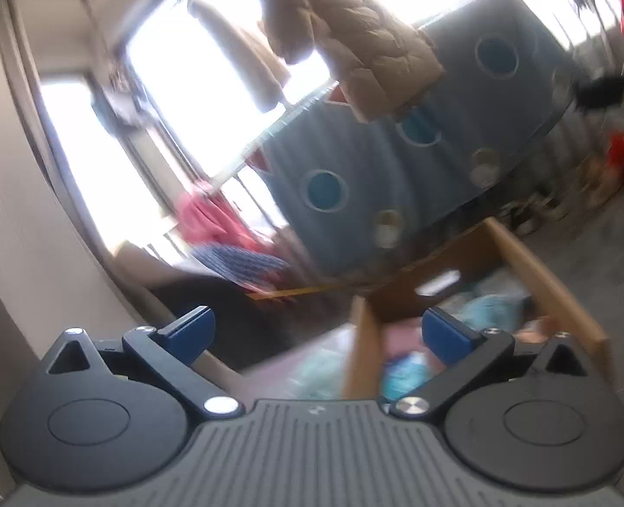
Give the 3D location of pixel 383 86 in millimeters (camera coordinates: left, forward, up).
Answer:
(-225, 923, 527)

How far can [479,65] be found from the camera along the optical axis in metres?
1.117

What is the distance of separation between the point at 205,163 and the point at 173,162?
0.231 m

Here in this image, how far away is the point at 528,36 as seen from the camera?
97.5 centimetres

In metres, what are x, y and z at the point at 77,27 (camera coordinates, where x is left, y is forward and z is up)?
(1.793, 1.507, 1.668)

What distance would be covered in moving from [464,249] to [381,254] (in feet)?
3.685

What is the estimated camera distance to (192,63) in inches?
72.63

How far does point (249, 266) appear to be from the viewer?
47.72 inches

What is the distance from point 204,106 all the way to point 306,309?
58.91 inches

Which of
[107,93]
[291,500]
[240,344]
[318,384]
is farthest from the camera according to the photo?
[107,93]

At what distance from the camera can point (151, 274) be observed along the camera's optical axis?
85.8 centimetres

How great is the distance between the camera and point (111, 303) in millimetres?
748

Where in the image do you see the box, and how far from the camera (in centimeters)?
(547,282), 28.0 centimeters

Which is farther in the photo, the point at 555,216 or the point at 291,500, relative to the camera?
the point at 555,216

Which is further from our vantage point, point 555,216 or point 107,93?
point 107,93

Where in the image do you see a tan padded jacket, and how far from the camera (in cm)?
[355, 42], 89.2 cm

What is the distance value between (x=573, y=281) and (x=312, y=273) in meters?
1.381

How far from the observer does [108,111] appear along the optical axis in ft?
4.418

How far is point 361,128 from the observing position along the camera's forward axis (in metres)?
1.410
